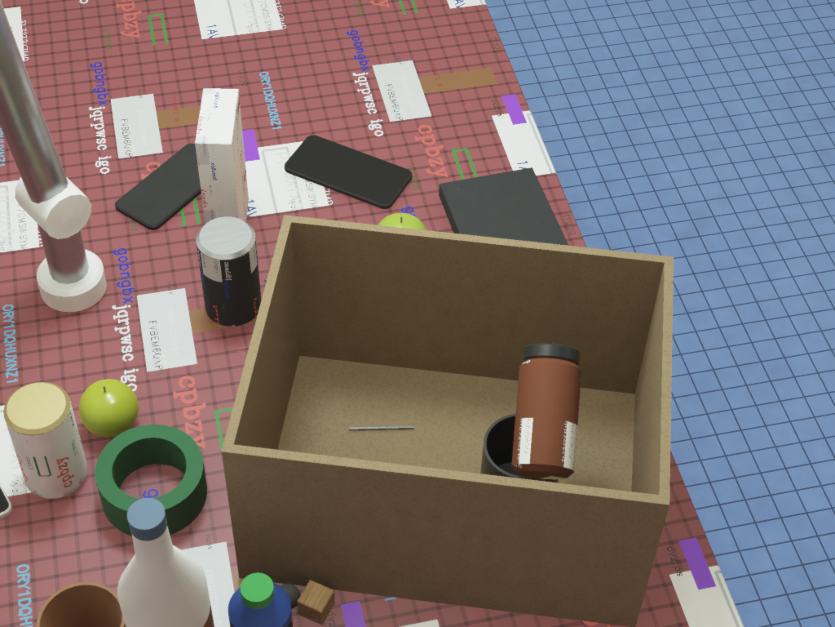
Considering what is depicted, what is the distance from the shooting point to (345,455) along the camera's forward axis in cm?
155.7

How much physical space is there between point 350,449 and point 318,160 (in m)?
0.450

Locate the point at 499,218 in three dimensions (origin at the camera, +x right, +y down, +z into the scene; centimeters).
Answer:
(10.0, -11.6, 176.8)

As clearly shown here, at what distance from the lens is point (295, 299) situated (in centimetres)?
156.8

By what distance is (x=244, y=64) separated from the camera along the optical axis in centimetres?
198.2

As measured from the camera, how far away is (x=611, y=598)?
1397 millimetres

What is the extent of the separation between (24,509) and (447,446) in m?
0.450

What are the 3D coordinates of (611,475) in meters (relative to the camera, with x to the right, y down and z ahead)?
(0.208, 0.173, 1.547)

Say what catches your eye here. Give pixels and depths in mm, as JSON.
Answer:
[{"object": "block", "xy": [315, 602], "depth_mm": 1413}]

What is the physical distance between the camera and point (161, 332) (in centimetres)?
166.7

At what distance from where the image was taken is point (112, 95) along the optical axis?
1934 mm

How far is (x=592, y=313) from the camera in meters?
1.527

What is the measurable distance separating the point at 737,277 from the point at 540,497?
152.2 centimetres

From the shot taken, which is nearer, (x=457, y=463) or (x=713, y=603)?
(x=713, y=603)

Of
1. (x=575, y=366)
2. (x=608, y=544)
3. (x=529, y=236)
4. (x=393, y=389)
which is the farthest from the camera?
(x=529, y=236)

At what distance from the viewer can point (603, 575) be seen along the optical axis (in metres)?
1.367

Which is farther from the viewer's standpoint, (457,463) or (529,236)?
(529,236)

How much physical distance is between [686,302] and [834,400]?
32.1 cm
